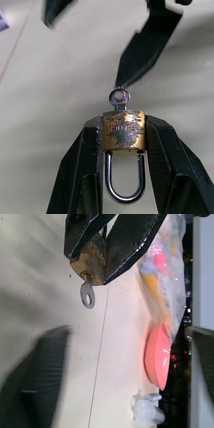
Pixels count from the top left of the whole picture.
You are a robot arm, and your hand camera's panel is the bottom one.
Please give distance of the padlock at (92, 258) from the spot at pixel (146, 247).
About 1.2 in apart.

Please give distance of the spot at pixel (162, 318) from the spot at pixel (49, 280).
About 12.6 in apart.

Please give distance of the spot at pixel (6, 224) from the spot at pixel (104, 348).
About 6.7 in apart.

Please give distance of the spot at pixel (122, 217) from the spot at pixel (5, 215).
About 2.9 in apart.

